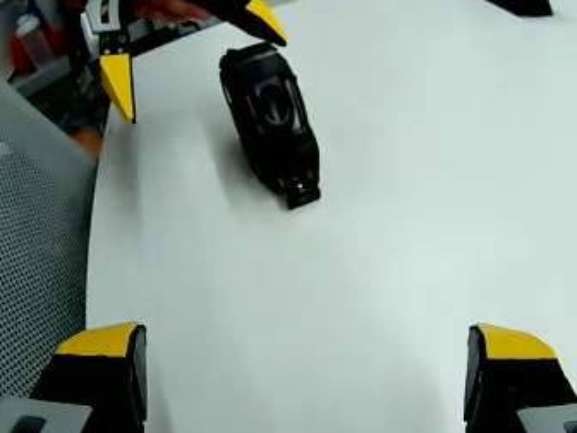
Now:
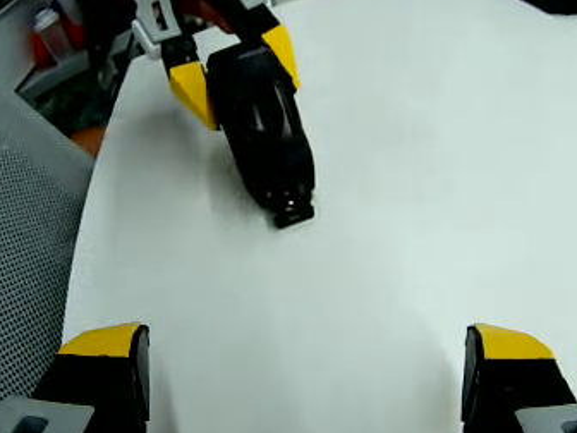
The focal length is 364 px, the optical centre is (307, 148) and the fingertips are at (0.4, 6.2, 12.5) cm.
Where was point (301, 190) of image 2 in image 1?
[310, 175]
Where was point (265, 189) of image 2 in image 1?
[276, 177]
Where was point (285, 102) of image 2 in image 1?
[295, 98]
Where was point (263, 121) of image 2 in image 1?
[279, 115]
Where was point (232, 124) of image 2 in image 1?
[245, 119]
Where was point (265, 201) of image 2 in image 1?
[276, 187]
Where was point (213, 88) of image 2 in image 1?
[230, 86]
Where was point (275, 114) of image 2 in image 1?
[288, 109]
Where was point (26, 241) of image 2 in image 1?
[36, 238]
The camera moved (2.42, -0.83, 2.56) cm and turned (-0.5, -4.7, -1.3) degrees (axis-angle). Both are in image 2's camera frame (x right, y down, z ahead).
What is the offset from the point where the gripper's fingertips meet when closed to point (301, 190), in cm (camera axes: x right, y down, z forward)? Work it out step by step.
Same point in image 1: (310, 175)
Lens distortion: small
Corrected for the turn = (310, 175) rotated by (0.5, 4.7, 1.3) degrees = (339, 172)
Parallax in x = 339 - 301 = 38 px
Pixels from centre = 339 - 307 = 32 px
Depth = (focal length * move right - pixels from centre * move ahead) / parallax = (364 * 2.42 - 32 * 2.56) / 38 = (880.88 - 81.92) / 38 = 798.96 / 38 = 21.0 cm
Right of the camera = (x - centre x) * depth / focal length = (301 - 307) * 21.0 / 364 = -0.3 cm
Down from the camera = (y - centre y) * depth / focal length = (190 - 148) * 21.0 / 364 = 2.4 cm
Offset = (right, down, depth) - fingertips = (-0.3, 2.4, 21.0) - (0.4, 6.2, 12.5) = (-0.7, -3.8, 8.5) cm
Between the fingers? no
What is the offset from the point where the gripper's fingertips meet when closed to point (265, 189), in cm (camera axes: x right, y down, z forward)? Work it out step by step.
Same point in image 1: (276, 177)
Lens distortion: small
Corrected for the turn = (276, 177) rotated by (0.5, 4.7, 1.3) degrees = (305, 173)
Parallax in x = 305 - 265 = 40 px
Pixels from centre = 305 - 307 = -2 px
Depth = (focal length * move right - pixels from centre * move ahead) / parallax = (364 * 2.42 - (-2) * 2.56) / 40 = (880.88 - (-5.12)) / 40 = 886 / 40 = 22.1 cm
Right of the camera = (x - centre x) * depth / focal length = (265 - 307) * 22.1 / 364 = -2.6 cm
Down from the camera = (y - centre y) * depth / focal length = (189 - 148) * 22.1 / 364 = 2.5 cm
Offset = (right, down, depth) - fingertips = (-2.6, 2.5, 22.1) - (0.4, 6.2, 12.5) = (-3.0, -3.7, 9.6) cm
Between the fingers? no
